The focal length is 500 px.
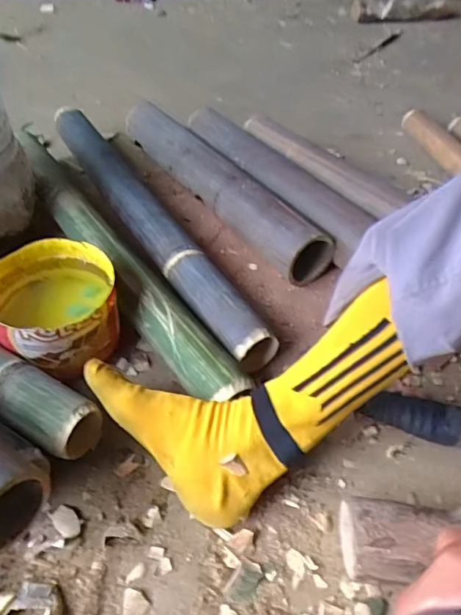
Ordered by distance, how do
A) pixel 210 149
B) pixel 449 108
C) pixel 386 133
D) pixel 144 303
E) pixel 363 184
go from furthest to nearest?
pixel 449 108 > pixel 386 133 > pixel 210 149 > pixel 363 184 > pixel 144 303

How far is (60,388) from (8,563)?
0.16 m

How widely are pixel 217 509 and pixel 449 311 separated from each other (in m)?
0.27

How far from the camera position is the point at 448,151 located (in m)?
0.91

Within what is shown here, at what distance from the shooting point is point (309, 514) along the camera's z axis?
49.7 centimetres

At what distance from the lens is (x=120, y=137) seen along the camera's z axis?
3.290 ft

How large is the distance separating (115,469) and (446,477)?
0.35 metres

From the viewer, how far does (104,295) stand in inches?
25.41

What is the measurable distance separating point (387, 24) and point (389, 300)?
1.40 metres

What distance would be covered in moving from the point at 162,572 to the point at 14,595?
127mm

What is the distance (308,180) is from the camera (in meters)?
0.77

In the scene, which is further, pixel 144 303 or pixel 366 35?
pixel 366 35

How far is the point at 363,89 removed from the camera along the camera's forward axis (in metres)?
1.19

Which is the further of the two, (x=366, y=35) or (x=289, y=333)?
(x=366, y=35)

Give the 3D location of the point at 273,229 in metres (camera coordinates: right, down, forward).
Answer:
(0.059, -0.108, 0.686)

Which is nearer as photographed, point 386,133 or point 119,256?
point 119,256

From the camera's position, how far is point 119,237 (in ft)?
2.28

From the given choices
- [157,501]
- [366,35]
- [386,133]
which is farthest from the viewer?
[366,35]

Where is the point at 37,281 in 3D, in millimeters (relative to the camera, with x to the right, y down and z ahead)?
(-254, -34, 654)

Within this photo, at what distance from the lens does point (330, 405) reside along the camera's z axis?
0.47 m

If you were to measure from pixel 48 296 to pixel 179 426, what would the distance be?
303 millimetres

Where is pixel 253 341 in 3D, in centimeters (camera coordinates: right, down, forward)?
(2.6, 3.9, 56.8)

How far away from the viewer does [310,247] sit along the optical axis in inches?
25.93
